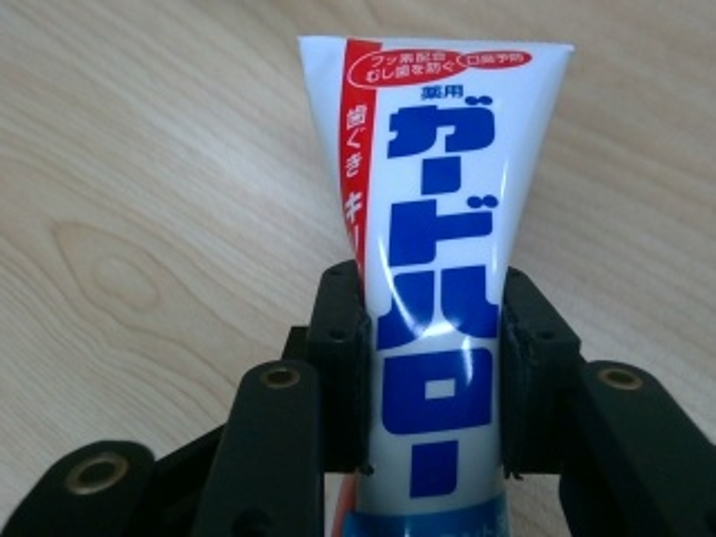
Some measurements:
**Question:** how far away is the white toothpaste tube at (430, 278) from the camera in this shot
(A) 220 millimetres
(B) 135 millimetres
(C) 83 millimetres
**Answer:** (C) 83 millimetres

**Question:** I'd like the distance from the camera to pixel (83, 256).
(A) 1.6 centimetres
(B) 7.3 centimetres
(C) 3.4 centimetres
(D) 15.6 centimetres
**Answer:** (D) 15.6 centimetres

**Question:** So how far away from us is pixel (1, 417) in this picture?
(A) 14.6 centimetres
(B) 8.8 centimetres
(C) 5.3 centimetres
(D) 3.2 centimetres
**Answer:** (A) 14.6 centimetres

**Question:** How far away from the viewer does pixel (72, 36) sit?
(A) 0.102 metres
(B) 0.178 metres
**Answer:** (B) 0.178 metres

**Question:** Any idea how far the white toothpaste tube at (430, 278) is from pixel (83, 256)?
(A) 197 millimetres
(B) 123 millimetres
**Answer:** (B) 123 millimetres

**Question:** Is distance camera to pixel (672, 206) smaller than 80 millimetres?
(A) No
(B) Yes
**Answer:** (A) No

